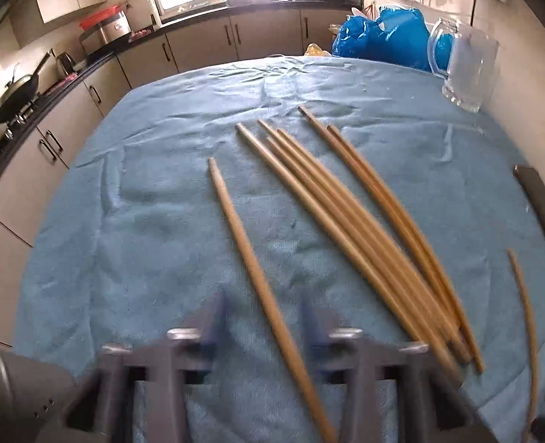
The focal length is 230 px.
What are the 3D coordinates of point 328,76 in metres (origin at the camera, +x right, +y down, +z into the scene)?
(0.083, -0.211, 0.278)

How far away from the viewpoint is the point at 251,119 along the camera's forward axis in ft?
0.728

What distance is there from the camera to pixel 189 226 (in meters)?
0.157

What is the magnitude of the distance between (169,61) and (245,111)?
1255 millimetres

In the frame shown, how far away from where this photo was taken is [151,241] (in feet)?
0.499

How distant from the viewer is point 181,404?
0.045m

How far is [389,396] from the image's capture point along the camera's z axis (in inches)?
3.45

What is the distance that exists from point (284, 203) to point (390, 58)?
58.6 centimetres

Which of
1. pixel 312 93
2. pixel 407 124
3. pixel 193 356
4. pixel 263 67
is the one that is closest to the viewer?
pixel 193 356

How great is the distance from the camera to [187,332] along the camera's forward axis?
74 mm

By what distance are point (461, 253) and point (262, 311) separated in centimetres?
14.9

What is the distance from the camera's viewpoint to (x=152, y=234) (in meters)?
0.156

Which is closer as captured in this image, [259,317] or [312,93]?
[259,317]

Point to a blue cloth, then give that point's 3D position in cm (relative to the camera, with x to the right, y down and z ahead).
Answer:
(136,223), at (-10.9, 0.1, 16.2)

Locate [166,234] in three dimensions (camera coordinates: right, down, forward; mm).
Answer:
(-77, 9, 155)

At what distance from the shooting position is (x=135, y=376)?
5.8 centimetres

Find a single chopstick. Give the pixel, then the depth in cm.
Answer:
(251, 260), 13.7 cm

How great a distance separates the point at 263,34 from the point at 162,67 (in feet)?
2.028

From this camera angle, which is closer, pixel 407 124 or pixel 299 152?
pixel 299 152

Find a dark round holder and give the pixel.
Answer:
(12, 399)
